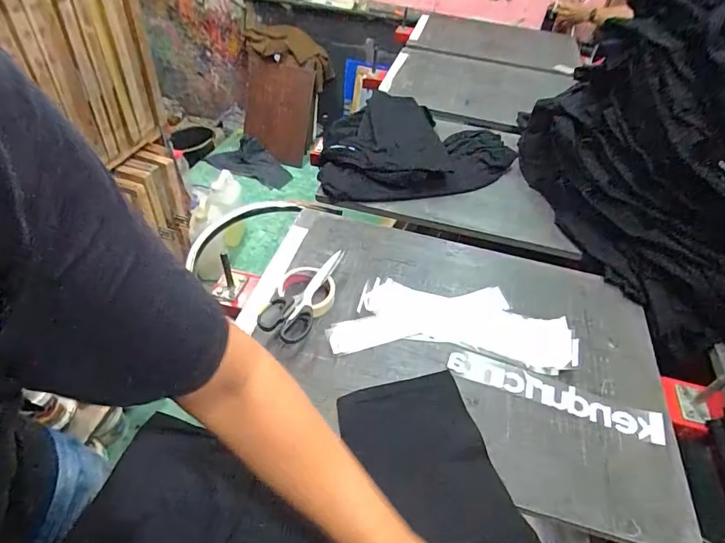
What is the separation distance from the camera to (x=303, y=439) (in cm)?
36.3

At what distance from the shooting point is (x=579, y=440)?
1.899ft

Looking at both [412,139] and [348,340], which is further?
[412,139]

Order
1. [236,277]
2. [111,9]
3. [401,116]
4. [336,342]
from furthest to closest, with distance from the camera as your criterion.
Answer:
[111,9] > [401,116] > [236,277] > [336,342]

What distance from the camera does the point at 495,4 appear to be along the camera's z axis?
2.189 meters

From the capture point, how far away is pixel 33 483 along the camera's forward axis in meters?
0.526

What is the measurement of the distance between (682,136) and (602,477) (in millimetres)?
568

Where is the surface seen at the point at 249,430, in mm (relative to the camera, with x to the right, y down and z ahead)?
(-93, 132, 357)

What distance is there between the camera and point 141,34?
133.4 centimetres

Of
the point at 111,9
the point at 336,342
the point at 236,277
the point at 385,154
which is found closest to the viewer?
the point at 336,342

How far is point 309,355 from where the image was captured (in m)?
0.638

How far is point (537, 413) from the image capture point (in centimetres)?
60.4

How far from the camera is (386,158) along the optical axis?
0.955 meters

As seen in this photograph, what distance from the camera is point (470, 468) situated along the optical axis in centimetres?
54.5

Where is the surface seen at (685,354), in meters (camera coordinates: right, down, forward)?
(0.561, 0.144, 0.748)

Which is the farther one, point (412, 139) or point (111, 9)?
point (111, 9)

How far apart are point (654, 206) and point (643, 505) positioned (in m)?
0.502

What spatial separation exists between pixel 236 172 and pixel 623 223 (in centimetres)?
217.0

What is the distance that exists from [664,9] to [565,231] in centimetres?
41.7

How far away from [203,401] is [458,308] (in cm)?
46.8

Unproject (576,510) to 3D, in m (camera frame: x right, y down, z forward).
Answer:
(0.258, 0.288, 0.519)

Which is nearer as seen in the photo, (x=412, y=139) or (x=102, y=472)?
(x=102, y=472)

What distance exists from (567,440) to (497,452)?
10.2cm
